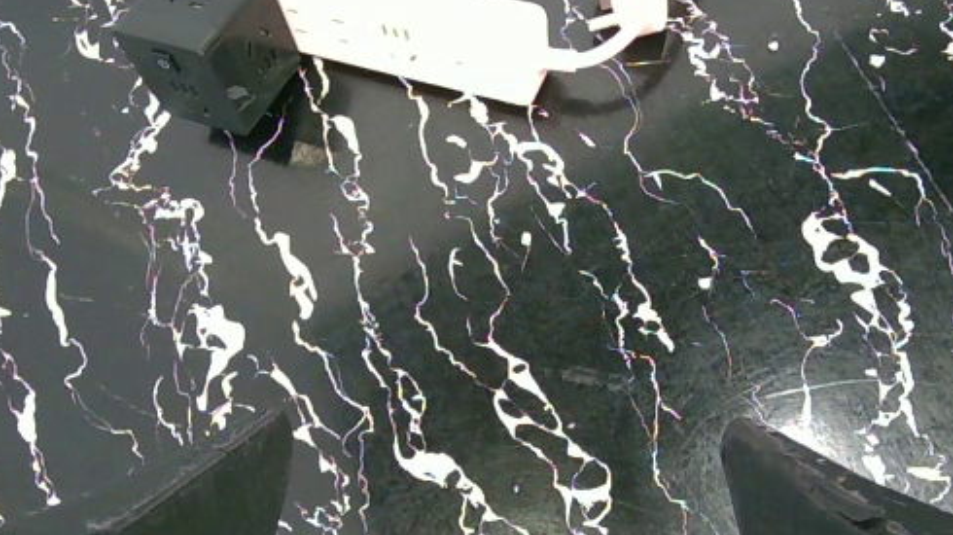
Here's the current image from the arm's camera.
Mirror the photo across its vertical centre line. From the power strip, which way is the black cube at <207, 39> now, right or left?
Right.

With image x growing to the right, if the target is the black cube at <207, 39> and the gripper is at the power strip, is the error (target x minus gripper x) negative or positive?
Negative.

